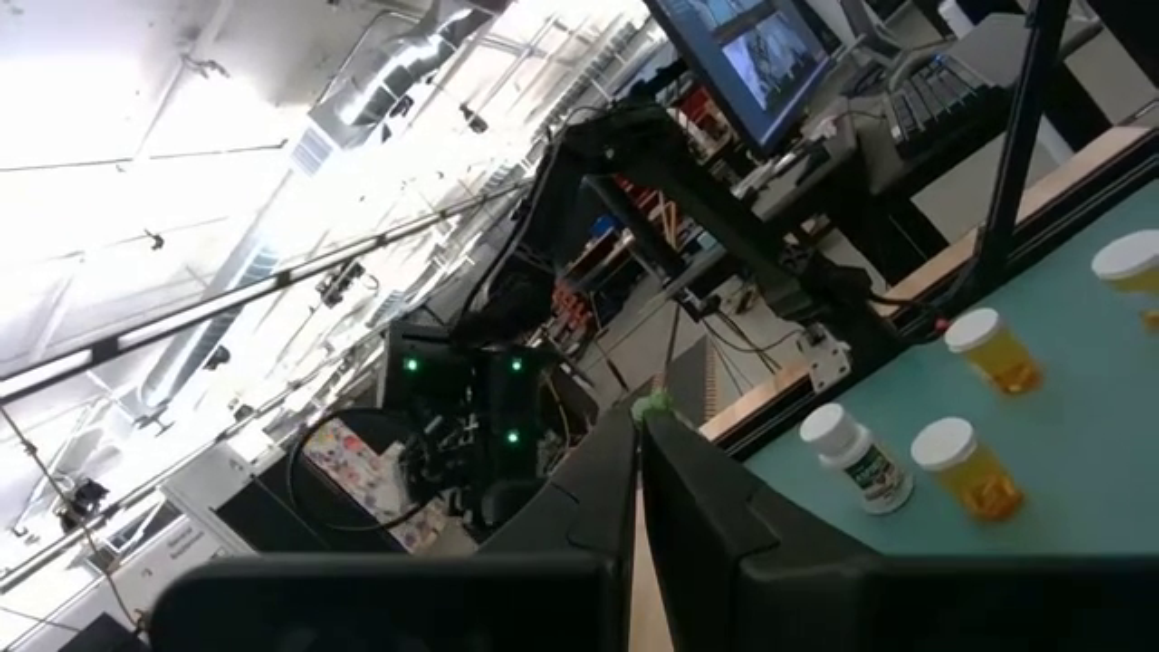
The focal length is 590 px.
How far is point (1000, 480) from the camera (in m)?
0.405
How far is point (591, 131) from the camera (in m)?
0.565
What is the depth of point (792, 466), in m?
0.655
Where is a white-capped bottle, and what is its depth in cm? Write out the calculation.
Location: (852, 453)
Endpoints: (812, 413), (901, 505)
Size in the image = sqrt((901 - 812)^2 + (505 - 413)^2) = 128 px
Physical size ≈ 10.3 cm
Depth = focal length * physical size / size in the image = 590 * 10.3 / 128 = 47.5 cm
